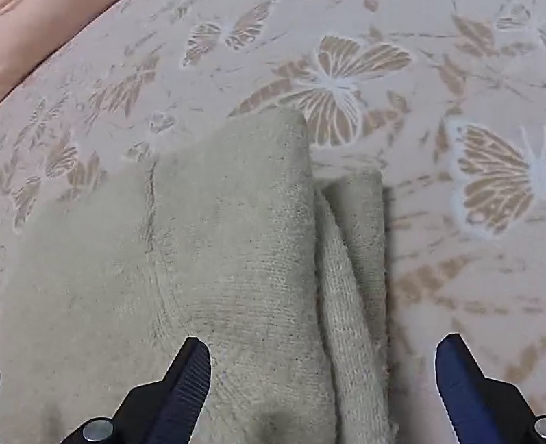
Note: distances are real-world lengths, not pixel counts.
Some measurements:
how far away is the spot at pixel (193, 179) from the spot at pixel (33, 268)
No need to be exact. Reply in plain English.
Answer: Estimated: 0.14 metres.
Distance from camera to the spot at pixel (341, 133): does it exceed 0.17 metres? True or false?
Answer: true
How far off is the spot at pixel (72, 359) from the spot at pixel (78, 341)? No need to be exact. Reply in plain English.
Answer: 0.01 metres
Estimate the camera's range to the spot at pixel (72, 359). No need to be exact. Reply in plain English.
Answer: 0.20 metres or so.
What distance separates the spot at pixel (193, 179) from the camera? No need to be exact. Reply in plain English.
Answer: Around 0.23 metres.
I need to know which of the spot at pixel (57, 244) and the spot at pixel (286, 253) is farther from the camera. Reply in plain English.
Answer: The spot at pixel (57, 244) lies farther out.
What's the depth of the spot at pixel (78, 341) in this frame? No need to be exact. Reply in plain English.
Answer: 0.21 metres, roughly.
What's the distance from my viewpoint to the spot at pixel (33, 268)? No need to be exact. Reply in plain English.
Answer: The spot at pixel (33, 268) sits about 0.27 metres away.
